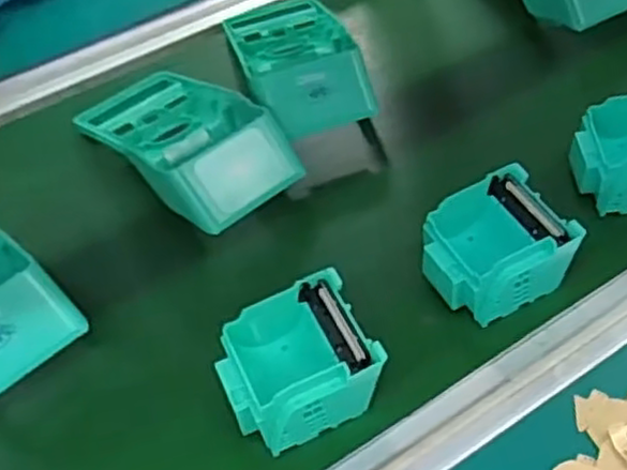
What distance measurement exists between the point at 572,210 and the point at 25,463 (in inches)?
13.95

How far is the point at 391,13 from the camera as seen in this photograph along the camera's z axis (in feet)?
2.453

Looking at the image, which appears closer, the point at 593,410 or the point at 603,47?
the point at 593,410

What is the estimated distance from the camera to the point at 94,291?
0.495m

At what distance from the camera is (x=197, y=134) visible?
1.824 feet

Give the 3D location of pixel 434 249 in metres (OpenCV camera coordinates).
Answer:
(0.072, 0.009, 0.442)

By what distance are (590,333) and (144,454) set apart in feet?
0.852

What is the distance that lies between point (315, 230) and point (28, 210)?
0.193m

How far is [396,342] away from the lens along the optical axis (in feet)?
1.472

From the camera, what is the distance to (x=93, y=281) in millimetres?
502

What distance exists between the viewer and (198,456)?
442mm

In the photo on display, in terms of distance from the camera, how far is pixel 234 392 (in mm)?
402

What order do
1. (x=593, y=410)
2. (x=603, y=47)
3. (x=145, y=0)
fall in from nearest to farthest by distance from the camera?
(x=593, y=410) → (x=603, y=47) → (x=145, y=0)

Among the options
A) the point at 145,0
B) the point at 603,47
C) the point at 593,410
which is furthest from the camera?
the point at 145,0

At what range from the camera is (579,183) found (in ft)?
1.587

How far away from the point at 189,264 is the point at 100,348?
78 millimetres

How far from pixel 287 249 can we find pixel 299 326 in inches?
3.96

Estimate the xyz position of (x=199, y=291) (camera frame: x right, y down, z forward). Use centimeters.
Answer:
(-6.8, 3.7, 49.6)

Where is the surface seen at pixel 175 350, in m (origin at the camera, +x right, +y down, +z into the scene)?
(-0.078, 0.069, 0.467)

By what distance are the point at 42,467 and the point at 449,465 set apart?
0.221m

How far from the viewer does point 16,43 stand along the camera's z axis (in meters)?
0.714
